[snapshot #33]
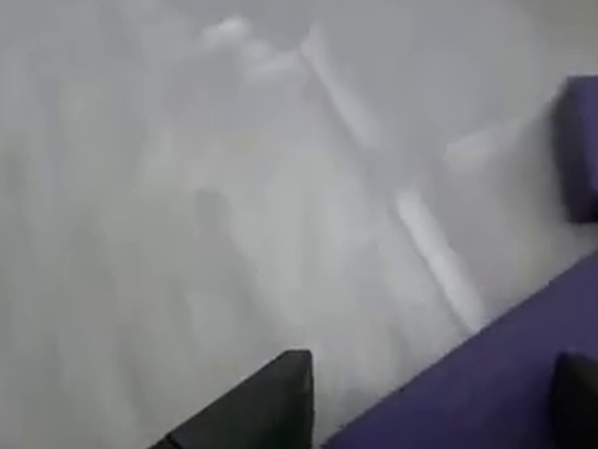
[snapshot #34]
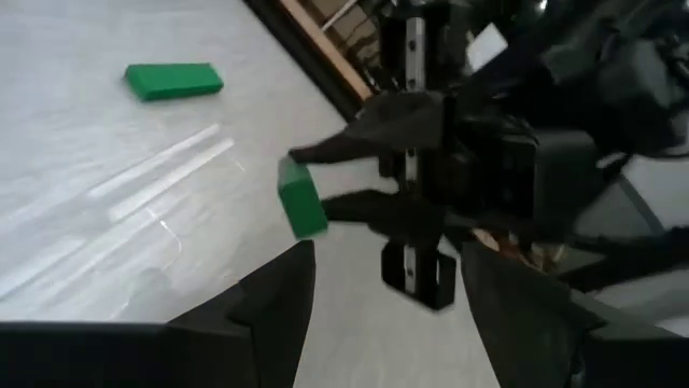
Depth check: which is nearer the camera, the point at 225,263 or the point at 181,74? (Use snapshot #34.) point at 225,263
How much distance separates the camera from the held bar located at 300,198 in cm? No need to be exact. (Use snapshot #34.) 14
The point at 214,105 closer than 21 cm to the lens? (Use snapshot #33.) yep
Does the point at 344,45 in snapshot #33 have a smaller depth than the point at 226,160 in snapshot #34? yep
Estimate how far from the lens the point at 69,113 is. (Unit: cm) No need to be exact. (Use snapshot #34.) 26
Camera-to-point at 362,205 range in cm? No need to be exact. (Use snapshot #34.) 19
